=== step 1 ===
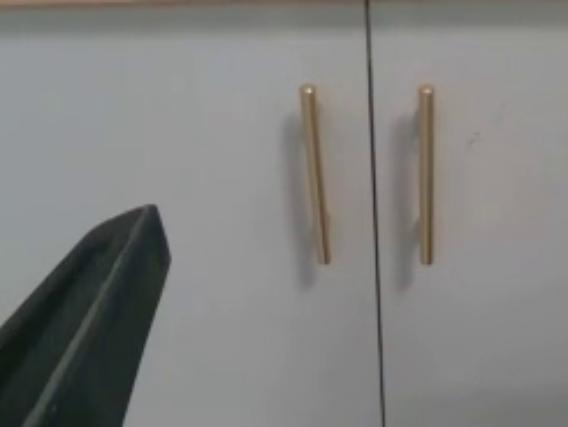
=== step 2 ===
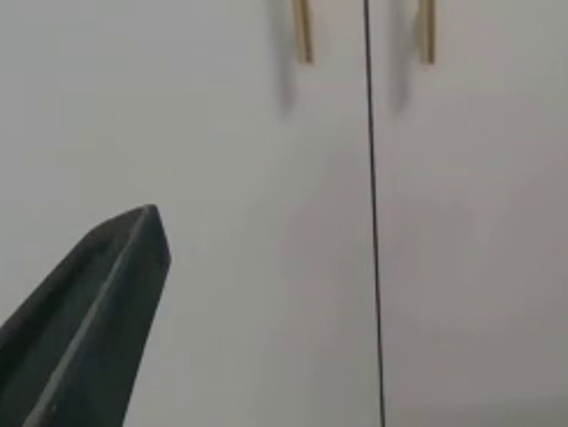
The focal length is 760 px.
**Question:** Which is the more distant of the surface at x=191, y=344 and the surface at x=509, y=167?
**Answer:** surface at x=191, y=344

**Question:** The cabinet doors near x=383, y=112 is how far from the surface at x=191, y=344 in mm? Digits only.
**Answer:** 274

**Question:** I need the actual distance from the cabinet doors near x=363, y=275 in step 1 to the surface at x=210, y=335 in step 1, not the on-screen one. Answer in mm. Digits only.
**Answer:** 146

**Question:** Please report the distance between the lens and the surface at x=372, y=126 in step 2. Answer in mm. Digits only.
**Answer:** 531

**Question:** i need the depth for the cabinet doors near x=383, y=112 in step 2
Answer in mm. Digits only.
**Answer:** 523

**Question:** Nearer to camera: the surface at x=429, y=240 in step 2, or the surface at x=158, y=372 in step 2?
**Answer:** surface at x=429, y=240 in step 2

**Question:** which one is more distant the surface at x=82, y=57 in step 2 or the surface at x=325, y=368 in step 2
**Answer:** surface at x=325, y=368 in step 2

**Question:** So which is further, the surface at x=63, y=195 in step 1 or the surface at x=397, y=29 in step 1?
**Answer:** surface at x=63, y=195 in step 1

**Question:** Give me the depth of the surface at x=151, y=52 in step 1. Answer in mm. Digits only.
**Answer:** 514

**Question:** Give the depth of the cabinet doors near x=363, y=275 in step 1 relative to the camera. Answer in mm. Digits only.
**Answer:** 596

